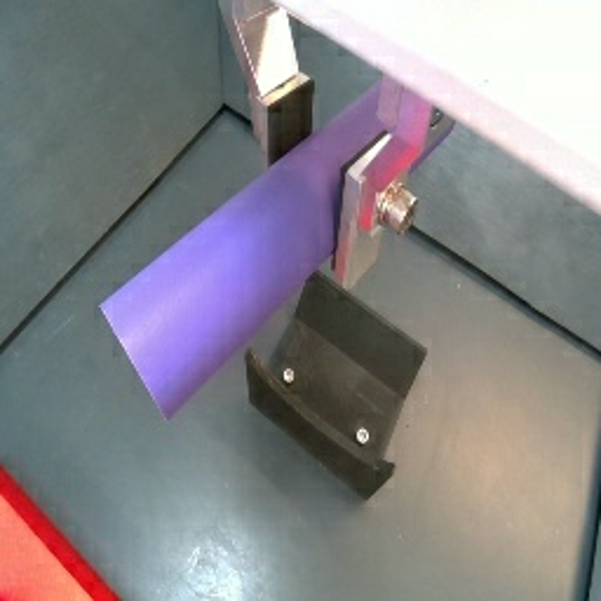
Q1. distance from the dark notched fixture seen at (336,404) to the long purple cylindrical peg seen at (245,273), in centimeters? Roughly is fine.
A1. 22 cm.

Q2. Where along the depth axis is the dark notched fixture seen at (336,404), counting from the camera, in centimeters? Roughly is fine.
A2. 33 cm.

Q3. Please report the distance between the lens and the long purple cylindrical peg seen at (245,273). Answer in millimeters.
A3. 126 mm.

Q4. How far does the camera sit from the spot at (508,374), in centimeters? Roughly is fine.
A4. 36 cm.

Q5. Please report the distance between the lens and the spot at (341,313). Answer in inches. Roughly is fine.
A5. 14 in.

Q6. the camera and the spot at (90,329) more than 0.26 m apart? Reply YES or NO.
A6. YES.

